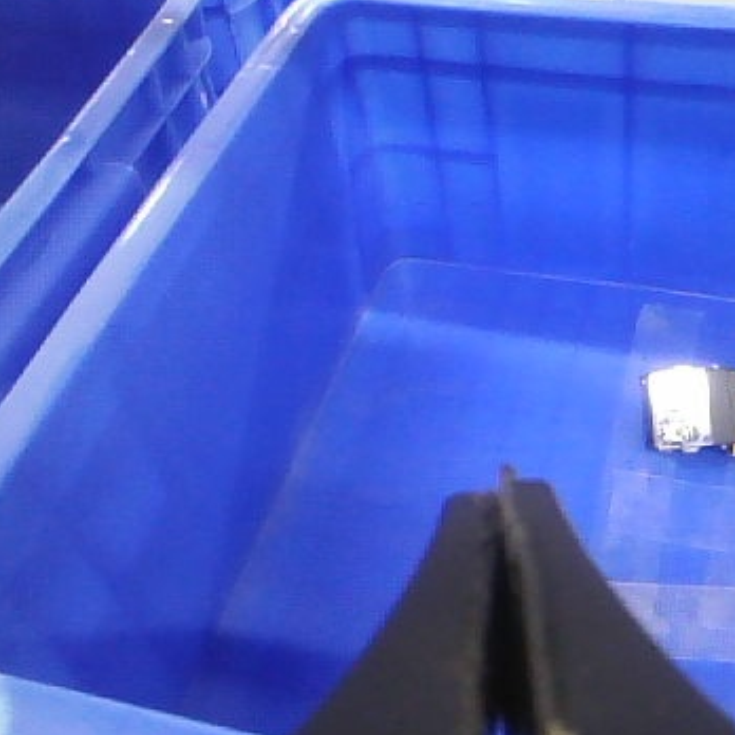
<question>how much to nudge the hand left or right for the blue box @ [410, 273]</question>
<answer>44 mm to the left</answer>
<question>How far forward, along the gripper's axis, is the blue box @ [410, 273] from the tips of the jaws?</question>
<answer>~418 mm</answer>
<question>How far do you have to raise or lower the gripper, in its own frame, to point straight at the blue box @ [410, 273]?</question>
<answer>118 mm down</answer>
